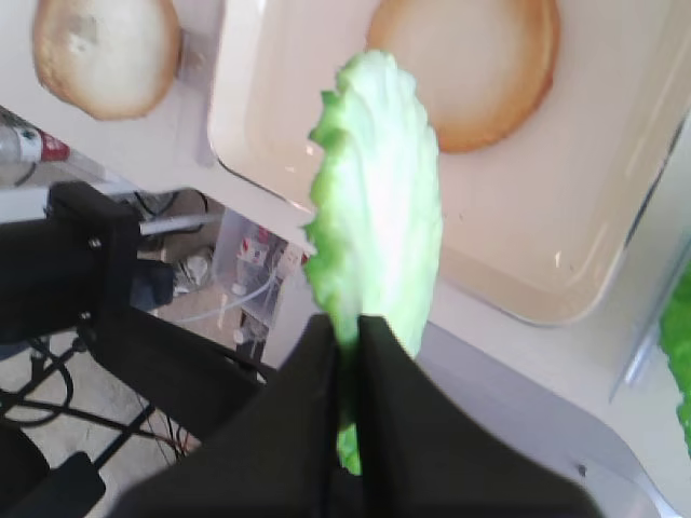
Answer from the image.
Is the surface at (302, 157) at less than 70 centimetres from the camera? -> Yes.
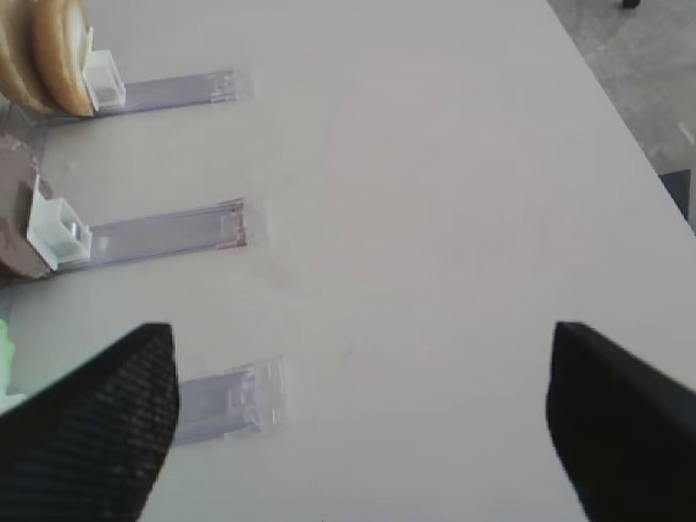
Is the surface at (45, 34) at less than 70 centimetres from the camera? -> Yes.
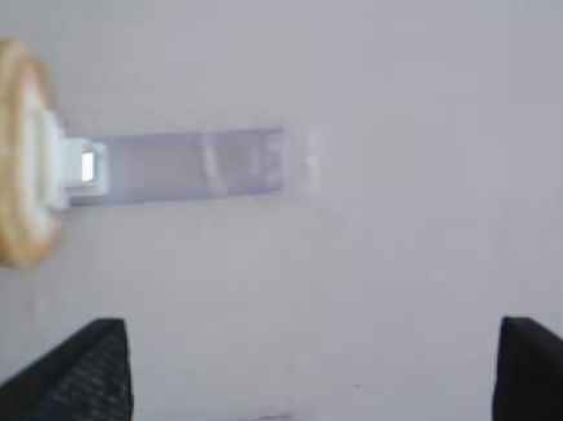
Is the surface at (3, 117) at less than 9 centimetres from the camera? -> No.
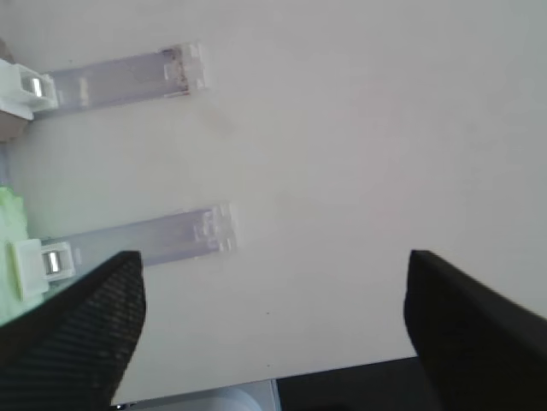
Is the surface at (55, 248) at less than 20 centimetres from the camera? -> No.
